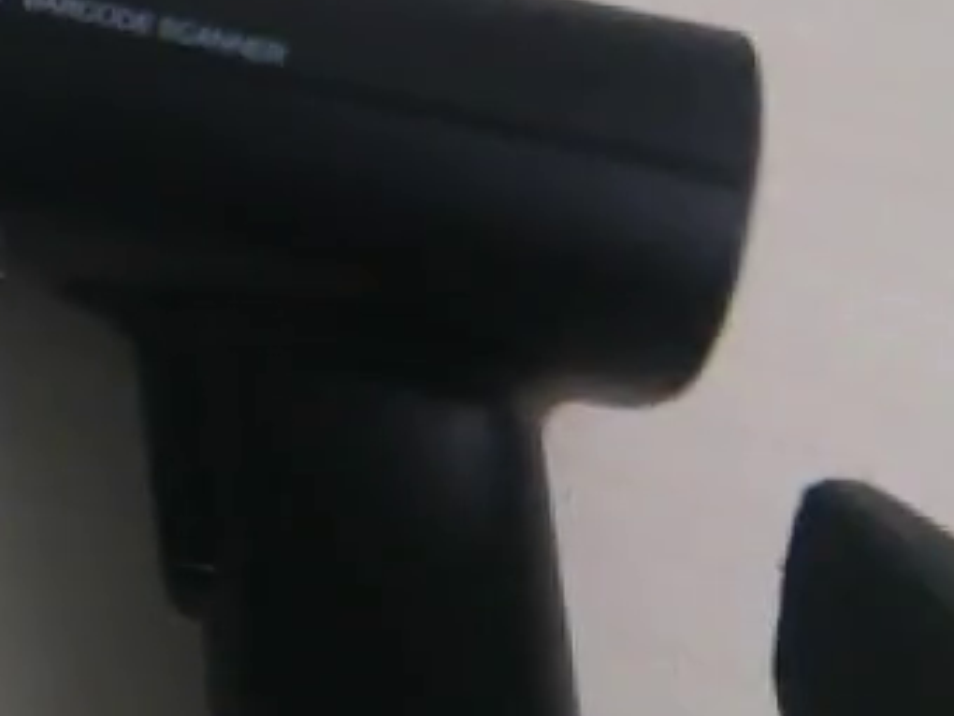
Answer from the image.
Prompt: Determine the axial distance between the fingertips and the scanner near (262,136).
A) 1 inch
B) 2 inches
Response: A

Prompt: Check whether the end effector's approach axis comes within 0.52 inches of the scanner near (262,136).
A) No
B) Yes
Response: A

